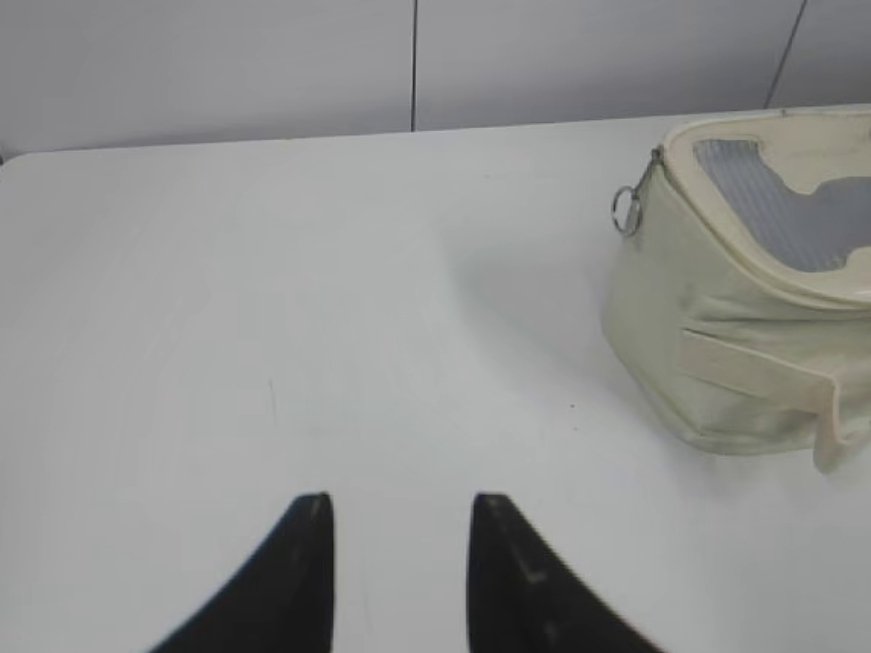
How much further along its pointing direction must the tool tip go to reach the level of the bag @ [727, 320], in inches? Looks like 10.4 inches.
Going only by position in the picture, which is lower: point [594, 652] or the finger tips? In the picture, point [594, 652] appears lower than the finger tips.
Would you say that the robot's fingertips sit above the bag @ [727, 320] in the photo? No.
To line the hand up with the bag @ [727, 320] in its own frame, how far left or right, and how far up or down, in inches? It's 6.8 inches right and 2.2 inches down.
